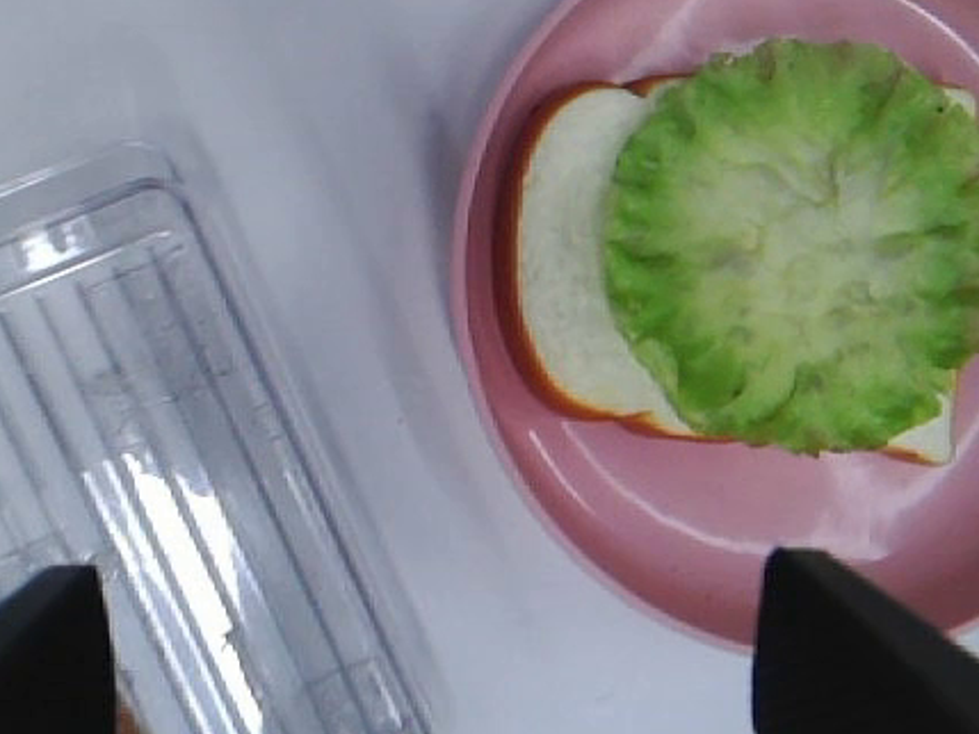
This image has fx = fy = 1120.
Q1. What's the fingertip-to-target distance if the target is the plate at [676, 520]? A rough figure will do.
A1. Approximately 23 cm.

